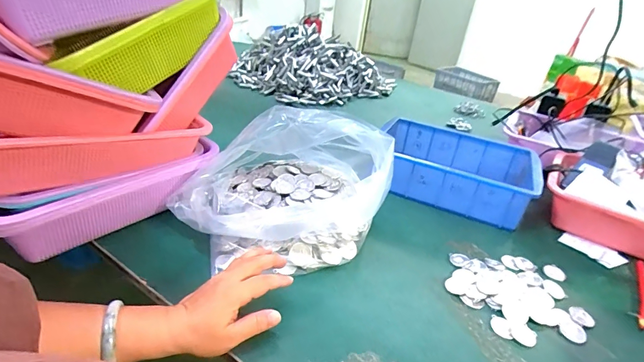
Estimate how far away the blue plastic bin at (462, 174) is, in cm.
73.0
